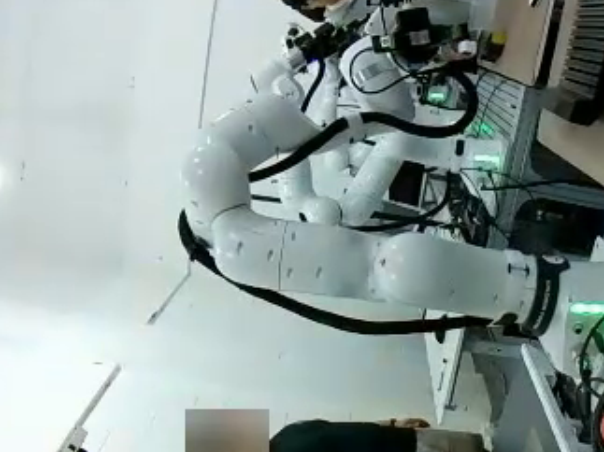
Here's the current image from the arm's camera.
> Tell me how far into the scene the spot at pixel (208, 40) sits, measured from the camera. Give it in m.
5.10 m
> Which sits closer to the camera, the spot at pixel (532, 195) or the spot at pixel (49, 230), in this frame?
The spot at pixel (532, 195)
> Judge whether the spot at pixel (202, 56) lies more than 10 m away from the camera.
Nope
